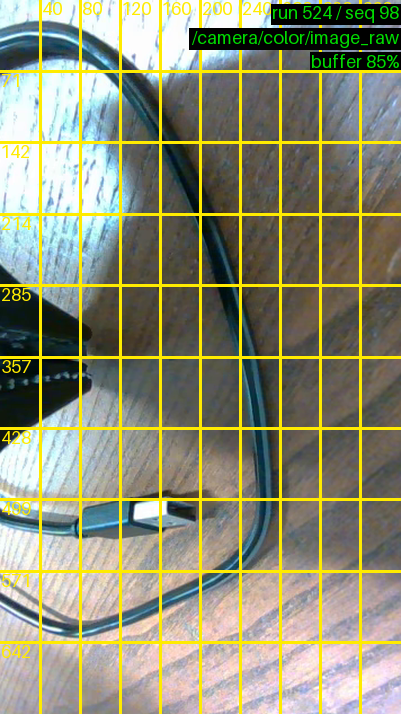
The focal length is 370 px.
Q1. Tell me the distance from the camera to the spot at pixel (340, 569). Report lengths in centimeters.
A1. 8.7 cm

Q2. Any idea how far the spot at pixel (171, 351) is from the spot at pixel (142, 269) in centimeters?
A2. 2.0 cm

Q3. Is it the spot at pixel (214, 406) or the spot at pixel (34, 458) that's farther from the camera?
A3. the spot at pixel (34, 458)

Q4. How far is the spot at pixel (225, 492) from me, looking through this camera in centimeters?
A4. 9.5 cm

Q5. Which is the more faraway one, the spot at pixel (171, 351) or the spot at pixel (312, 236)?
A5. the spot at pixel (171, 351)

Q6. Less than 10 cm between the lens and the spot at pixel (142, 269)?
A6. yes

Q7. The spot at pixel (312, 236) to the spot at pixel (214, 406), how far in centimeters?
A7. 4.3 cm

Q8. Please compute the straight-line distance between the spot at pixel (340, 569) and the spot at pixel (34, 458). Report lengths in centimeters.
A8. 10.3 cm

